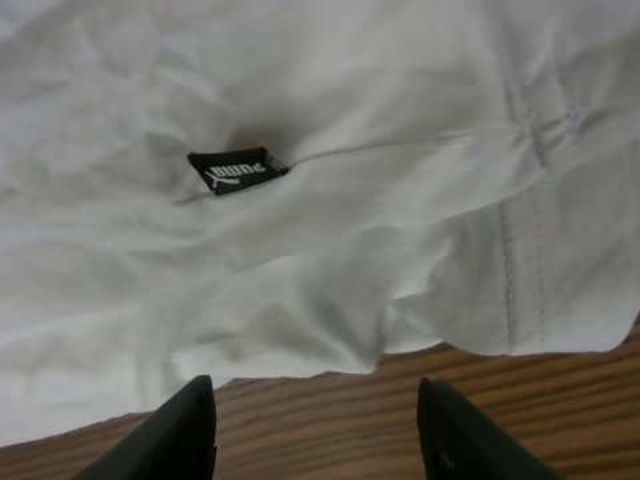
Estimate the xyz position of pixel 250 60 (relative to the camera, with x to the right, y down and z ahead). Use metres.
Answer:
(-0.015, -0.039, 0.093)

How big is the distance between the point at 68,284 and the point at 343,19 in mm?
113

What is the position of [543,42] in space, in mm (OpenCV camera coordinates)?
(45, -40, 85)

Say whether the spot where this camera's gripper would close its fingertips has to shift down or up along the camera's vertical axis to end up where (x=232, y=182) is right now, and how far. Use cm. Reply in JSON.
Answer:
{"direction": "up", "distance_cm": 4.8}

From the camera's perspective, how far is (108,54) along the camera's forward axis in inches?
3.79

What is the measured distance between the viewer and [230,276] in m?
0.124

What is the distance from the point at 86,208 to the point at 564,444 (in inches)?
7.23

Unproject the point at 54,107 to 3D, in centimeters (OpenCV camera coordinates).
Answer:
(-6.5, -3.2, 10.5)

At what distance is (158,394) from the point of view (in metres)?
0.152

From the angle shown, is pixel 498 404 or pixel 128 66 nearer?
pixel 128 66

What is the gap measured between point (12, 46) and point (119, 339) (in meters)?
0.090

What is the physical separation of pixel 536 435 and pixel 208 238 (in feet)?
0.458

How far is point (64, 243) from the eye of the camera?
0.417ft

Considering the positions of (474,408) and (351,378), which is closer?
(474,408)

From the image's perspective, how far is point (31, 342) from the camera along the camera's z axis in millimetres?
154

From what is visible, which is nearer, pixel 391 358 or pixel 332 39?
pixel 332 39

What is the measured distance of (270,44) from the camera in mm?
91

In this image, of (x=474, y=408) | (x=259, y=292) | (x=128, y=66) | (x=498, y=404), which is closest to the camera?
(x=474, y=408)

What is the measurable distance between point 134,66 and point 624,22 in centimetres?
10.2

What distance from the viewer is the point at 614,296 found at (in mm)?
113

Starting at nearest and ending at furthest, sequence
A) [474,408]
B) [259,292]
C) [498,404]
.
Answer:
[474,408] < [259,292] < [498,404]

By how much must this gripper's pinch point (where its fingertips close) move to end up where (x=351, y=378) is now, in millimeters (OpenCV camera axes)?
(10, 14, 56)

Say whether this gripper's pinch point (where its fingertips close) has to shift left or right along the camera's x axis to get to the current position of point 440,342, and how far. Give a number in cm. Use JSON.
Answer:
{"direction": "right", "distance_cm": 3.3}

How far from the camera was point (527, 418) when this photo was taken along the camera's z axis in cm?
15.4

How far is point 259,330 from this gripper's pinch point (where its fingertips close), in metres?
0.040

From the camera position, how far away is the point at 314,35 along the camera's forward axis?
88mm

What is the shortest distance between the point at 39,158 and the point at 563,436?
7.65 inches
